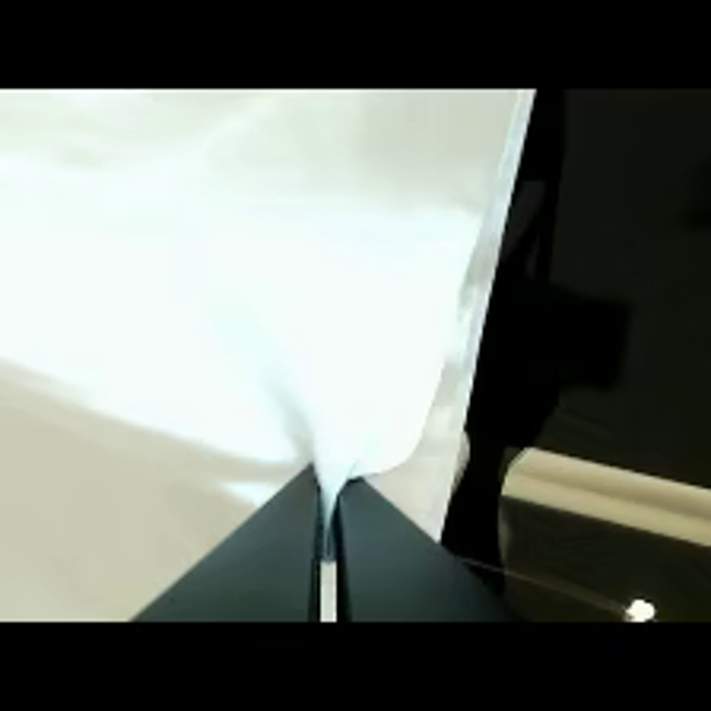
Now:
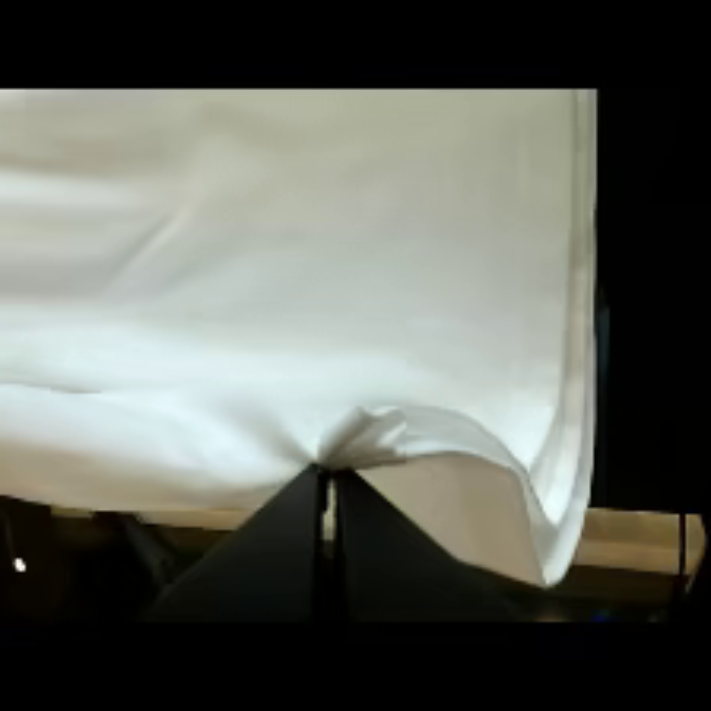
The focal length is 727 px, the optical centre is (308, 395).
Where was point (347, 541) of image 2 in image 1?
on the gripper
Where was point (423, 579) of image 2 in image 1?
on the gripper
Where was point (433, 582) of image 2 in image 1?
on the gripper
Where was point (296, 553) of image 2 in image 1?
on the gripper
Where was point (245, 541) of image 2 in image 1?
on the gripper
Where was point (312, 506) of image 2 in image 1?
on the gripper
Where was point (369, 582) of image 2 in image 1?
on the gripper
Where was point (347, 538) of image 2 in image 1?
on the gripper
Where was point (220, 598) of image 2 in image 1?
on the gripper
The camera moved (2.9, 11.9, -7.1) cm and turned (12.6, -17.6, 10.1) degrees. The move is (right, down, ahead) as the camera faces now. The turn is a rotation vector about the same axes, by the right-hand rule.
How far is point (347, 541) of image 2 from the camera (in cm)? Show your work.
Match in image 1: it moves with the camera, so can't triangulate
Depth by eye ≈ 13.1 cm
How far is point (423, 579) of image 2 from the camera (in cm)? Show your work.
Match in image 1: it moves with the camera, so can't triangulate
Depth by eye ≈ 11.0 cm
